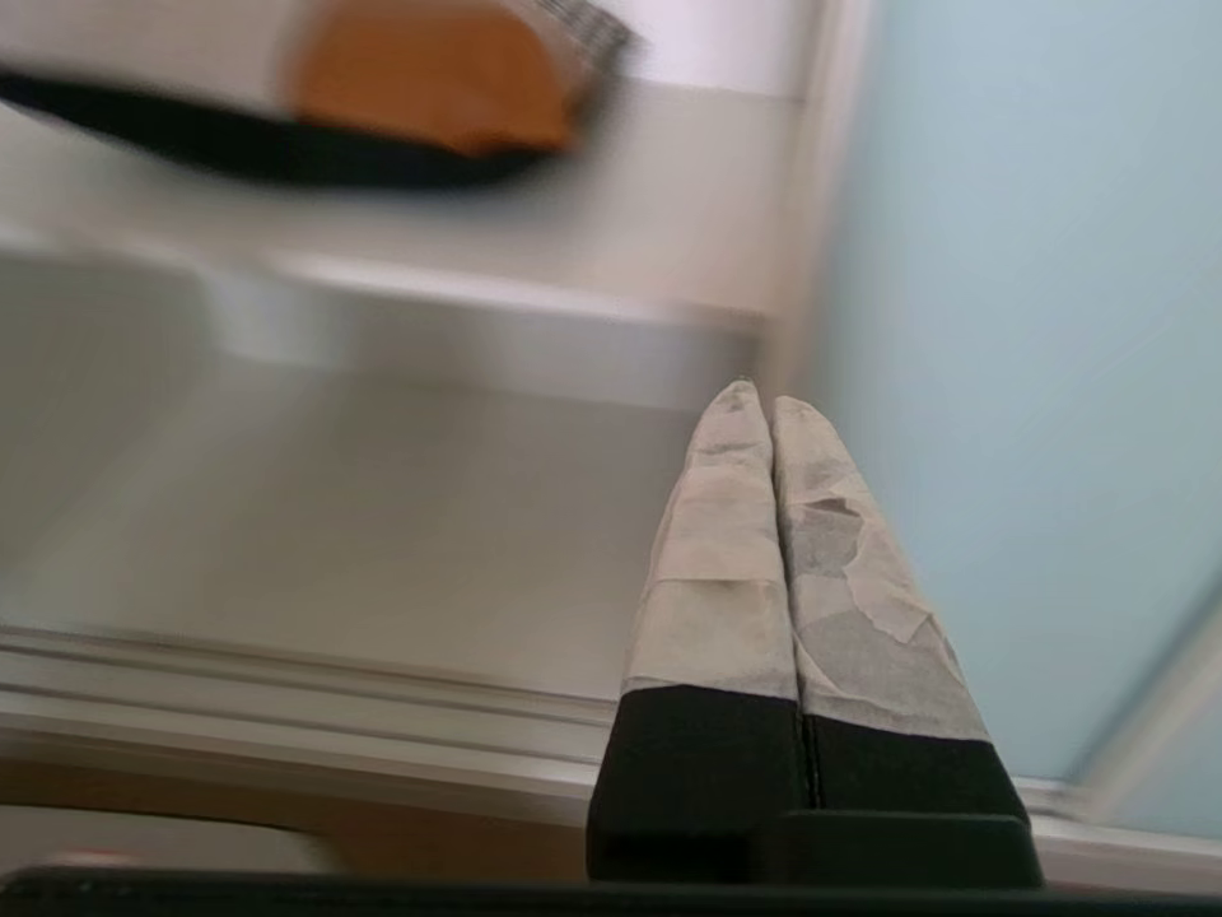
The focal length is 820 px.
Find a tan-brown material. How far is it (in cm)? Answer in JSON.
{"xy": [432, 71], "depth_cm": 50.6}
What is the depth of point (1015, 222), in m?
0.407
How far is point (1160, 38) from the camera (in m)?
0.350
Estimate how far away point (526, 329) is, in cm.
101.4
